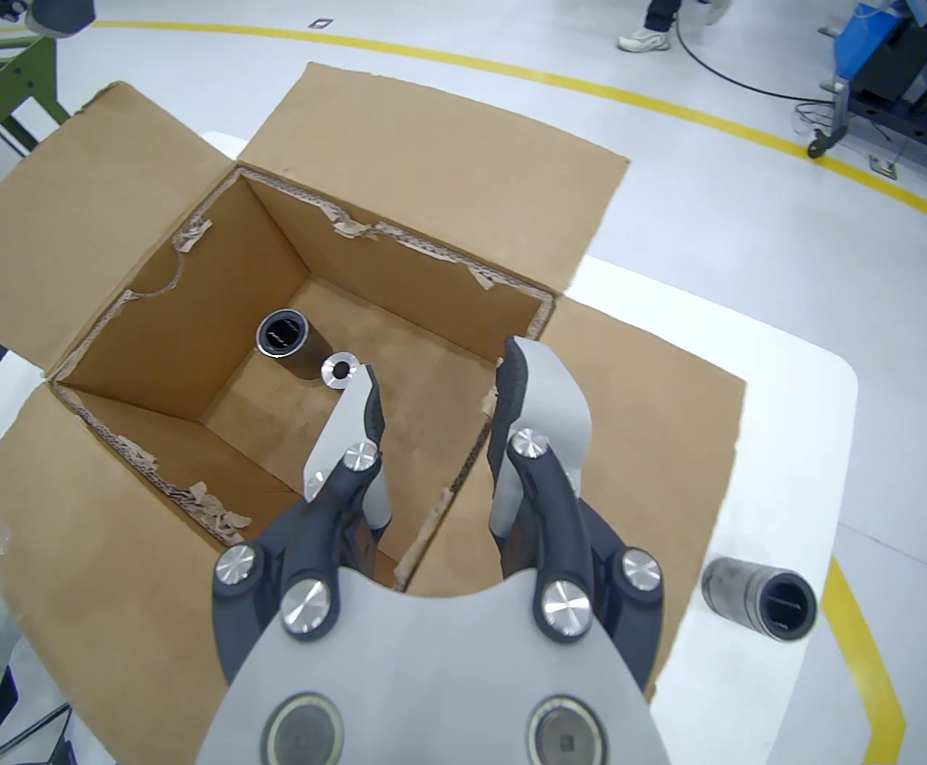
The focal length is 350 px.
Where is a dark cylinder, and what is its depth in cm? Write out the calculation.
Pixel: (281, 338)
Edges: (280, 364), (308, 322)
Size in pixels = √((308 - 280)² + (364 - 322)²) = 50 px
True size ≈ 4.7 cm
Distance from the camera = focal length · true size / size in pixels = 350 · 4.7 / 50 = 32.9 cm
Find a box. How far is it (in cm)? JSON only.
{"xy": [450, 151], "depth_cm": 25.7}
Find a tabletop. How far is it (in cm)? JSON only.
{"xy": [783, 434], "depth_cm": 33.2}
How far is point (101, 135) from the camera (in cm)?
24.9
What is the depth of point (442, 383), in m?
0.367
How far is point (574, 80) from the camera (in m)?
1.433
